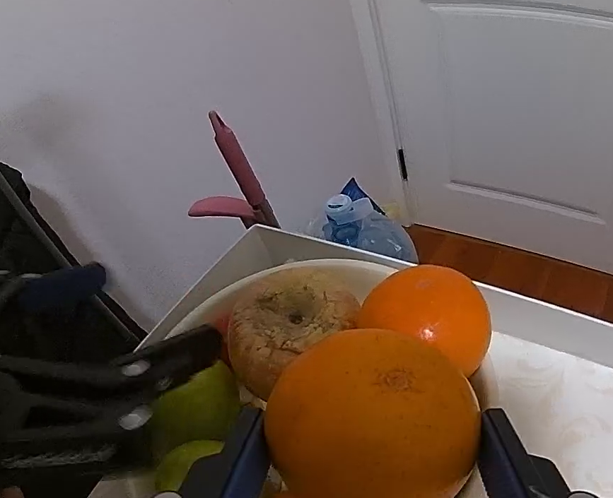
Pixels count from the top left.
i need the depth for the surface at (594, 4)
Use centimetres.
around 66.1cm
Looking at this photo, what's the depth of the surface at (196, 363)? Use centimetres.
around 15.9cm
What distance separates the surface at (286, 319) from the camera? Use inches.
around 7.9in
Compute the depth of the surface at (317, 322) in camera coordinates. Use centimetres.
around 20.0cm
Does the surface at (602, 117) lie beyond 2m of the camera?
nope
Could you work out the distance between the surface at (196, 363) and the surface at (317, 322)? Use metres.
around 0.064m
